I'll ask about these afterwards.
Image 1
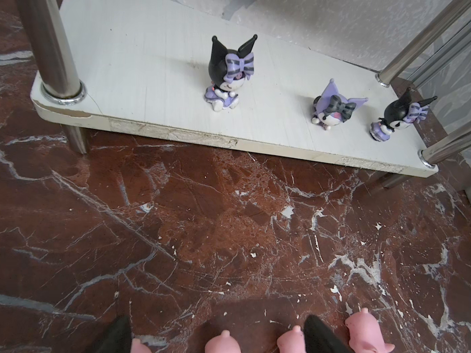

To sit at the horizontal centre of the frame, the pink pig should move left.
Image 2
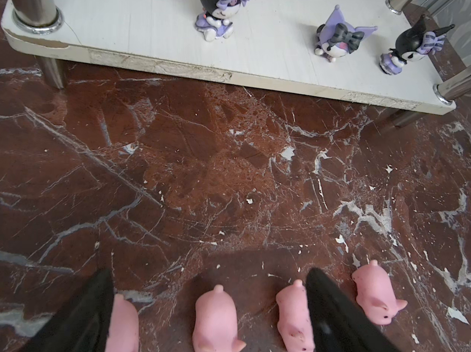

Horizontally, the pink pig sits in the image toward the right.
